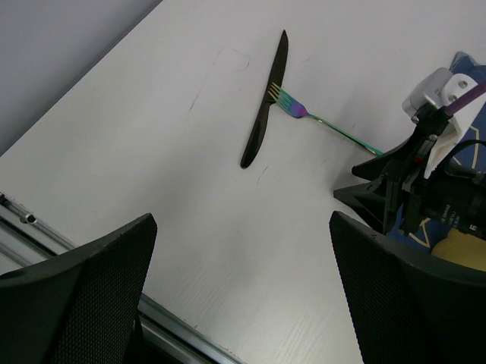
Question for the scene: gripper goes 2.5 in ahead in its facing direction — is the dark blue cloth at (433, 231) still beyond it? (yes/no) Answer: Yes
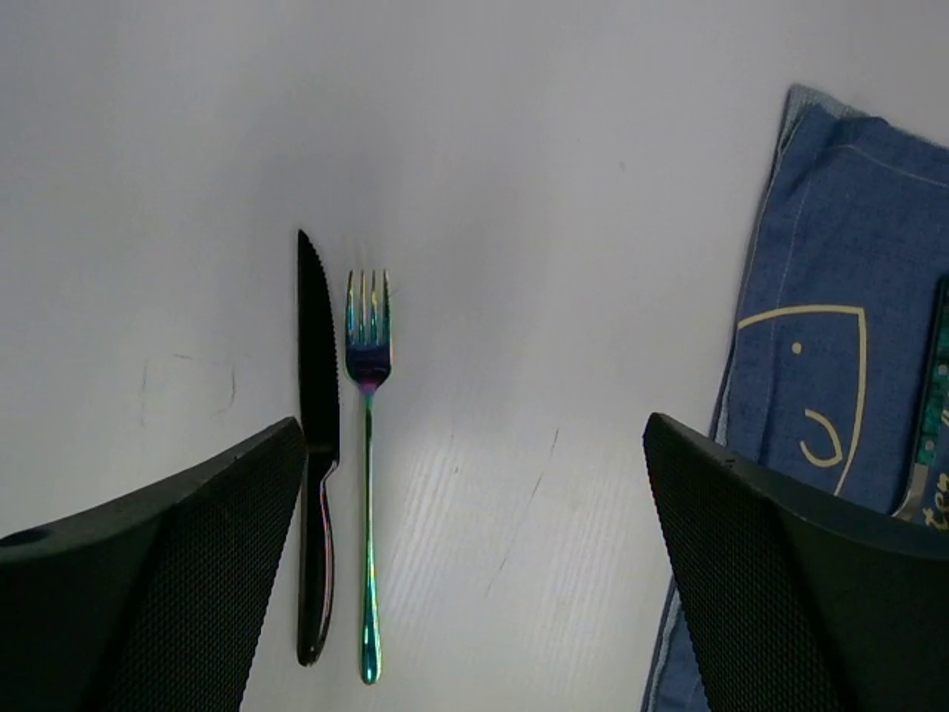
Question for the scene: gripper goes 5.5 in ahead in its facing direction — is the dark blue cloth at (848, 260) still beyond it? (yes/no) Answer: Yes
